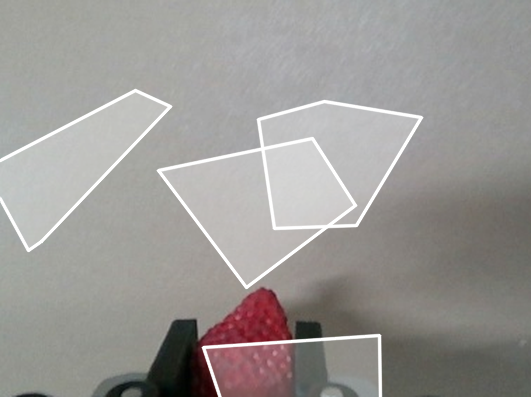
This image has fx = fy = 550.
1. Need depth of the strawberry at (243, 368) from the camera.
Roughly 13.0cm.
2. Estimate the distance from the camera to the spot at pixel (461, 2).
Roughly 15.6cm.
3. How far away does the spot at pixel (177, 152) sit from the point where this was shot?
Roughly 19.3cm.
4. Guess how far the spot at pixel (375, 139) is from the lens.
Roughly 16.9cm.
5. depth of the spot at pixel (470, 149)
Roughly 16.0cm.
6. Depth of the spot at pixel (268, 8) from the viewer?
Roughly 17.6cm.
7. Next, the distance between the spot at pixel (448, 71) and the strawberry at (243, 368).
Roughly 10.3cm.
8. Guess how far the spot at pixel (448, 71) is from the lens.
Roughly 15.9cm.
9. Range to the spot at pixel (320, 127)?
Roughly 17.5cm.
